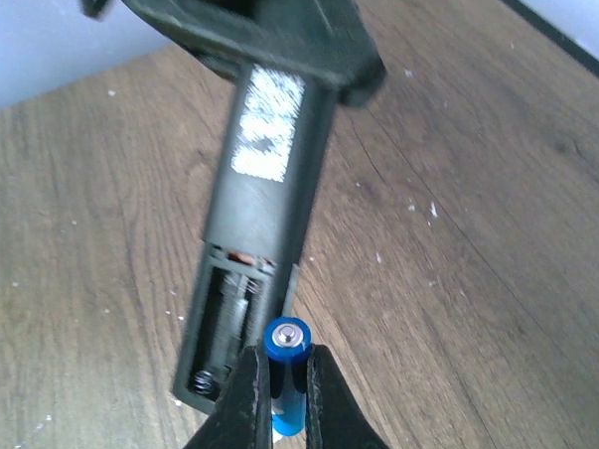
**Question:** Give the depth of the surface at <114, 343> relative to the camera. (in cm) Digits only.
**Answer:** 33.3

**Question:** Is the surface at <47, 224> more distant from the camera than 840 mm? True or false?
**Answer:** false

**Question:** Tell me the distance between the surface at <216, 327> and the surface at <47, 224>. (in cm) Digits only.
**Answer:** 35.7

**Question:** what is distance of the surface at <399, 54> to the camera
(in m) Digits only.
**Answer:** 0.465

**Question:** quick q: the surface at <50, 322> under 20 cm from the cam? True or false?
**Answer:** false

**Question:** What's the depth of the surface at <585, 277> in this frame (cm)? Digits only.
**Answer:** 31.2

